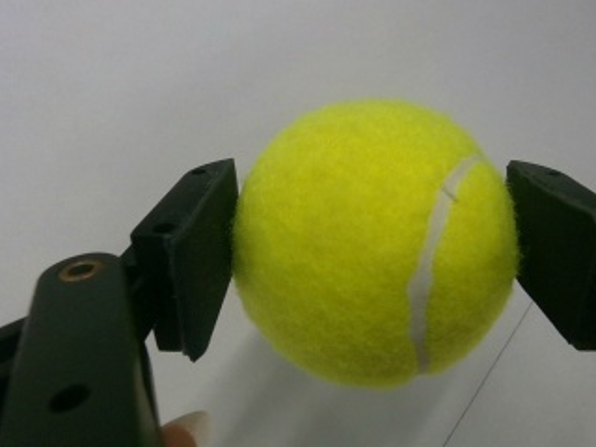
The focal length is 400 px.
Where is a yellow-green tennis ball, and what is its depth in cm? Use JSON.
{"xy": [375, 237], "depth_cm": 8.0}
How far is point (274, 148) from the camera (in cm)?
9.6
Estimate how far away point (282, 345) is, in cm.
9.6
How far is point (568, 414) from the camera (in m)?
0.148
